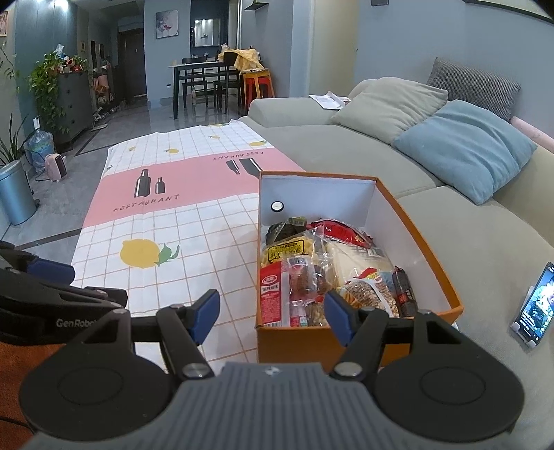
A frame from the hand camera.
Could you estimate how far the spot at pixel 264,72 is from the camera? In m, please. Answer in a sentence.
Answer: Relative to the camera, the spot at pixel 264,72 sits at a depth of 2.523 meters.
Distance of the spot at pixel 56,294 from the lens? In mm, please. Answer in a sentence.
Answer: The spot at pixel 56,294 lies at roughly 88 millimeters from the camera.
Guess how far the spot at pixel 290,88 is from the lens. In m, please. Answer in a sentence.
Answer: The spot at pixel 290,88 sits 2.431 meters from the camera.
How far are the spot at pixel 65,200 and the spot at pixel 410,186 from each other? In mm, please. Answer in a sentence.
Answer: The estimated distance from the spot at pixel 410,186 to the spot at pixel 65,200 is 1919 millimeters.
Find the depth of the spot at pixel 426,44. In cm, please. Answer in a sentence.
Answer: Seen from the camera, the spot at pixel 426,44 lies at a depth of 93.2 centimeters.
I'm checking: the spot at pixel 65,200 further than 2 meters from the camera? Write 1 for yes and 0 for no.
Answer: 0
